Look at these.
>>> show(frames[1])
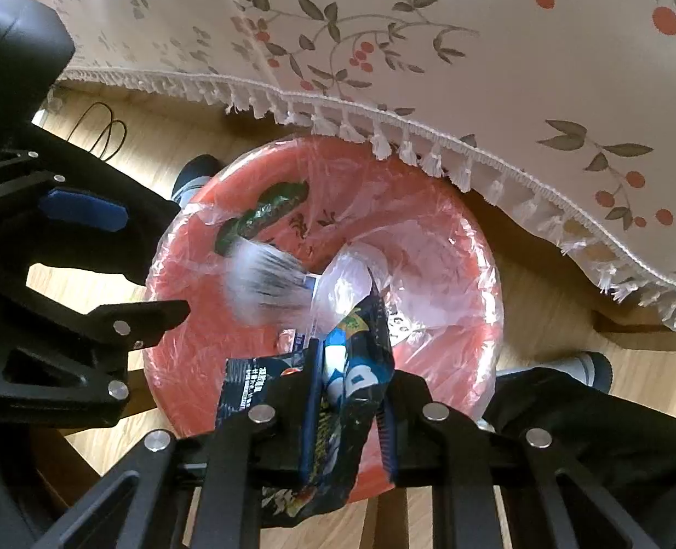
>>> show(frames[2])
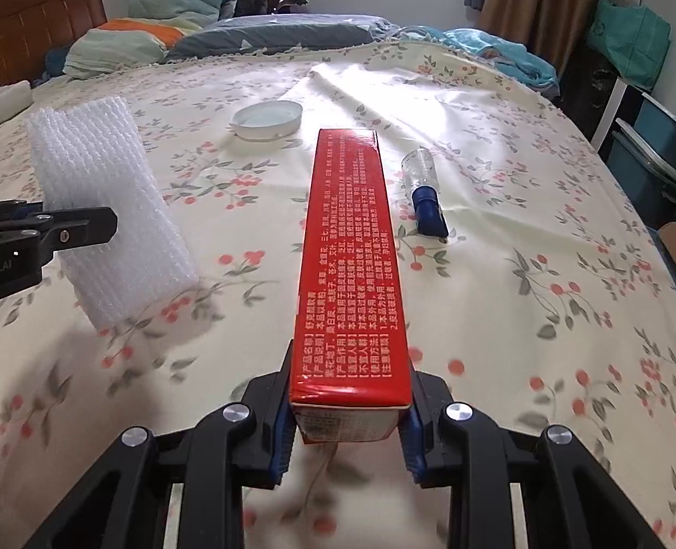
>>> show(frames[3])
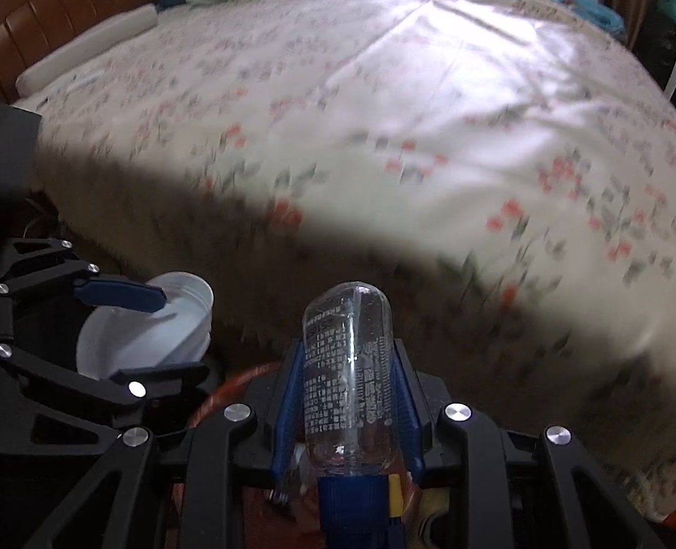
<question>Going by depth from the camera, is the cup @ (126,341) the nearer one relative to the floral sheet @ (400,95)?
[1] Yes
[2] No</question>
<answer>1</answer>
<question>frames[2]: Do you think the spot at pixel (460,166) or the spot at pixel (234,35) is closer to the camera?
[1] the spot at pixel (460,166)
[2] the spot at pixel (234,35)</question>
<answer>1</answer>
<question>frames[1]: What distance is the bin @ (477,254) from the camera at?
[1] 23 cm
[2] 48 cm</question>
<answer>1</answer>
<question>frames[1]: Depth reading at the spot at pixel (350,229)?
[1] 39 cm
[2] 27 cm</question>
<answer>1</answer>
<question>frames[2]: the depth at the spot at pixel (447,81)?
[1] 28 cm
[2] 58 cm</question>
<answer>2</answer>
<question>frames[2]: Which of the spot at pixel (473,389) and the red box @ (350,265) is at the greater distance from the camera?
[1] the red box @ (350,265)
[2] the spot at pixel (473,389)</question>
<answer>2</answer>
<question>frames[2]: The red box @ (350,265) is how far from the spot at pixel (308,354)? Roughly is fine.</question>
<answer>3 cm</answer>
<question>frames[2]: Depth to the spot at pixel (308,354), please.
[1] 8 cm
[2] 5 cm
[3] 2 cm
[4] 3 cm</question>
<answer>1</answer>
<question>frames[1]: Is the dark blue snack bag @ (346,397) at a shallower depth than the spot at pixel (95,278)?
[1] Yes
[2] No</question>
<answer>1</answer>
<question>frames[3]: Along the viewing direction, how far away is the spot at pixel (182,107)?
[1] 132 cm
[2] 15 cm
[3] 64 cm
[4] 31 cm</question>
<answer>4</answer>
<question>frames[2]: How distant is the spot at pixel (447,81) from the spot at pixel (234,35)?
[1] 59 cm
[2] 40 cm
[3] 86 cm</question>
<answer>1</answer>
